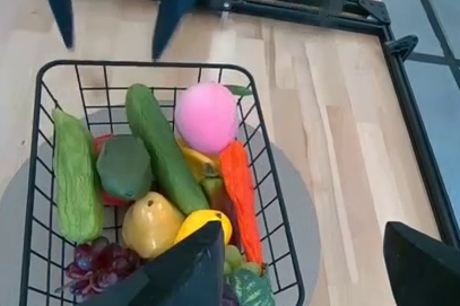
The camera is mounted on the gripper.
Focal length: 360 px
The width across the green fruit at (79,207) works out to 3.8 cm.
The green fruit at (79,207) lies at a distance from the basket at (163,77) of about 28.3 cm.
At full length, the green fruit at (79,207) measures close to 12.5 cm.
